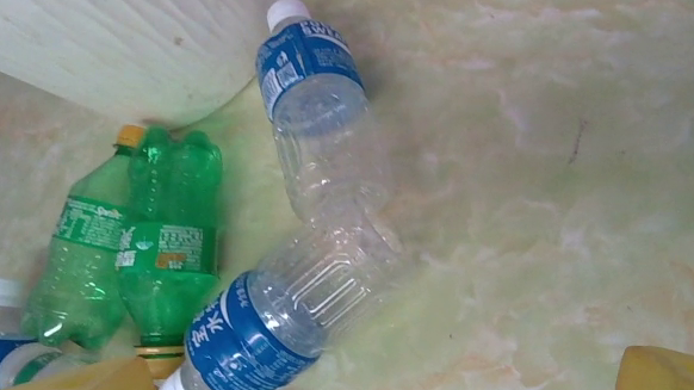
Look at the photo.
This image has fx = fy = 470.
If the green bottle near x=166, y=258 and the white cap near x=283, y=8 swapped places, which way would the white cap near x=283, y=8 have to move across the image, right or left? left
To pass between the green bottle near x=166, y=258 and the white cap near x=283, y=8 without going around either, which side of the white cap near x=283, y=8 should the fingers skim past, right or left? left
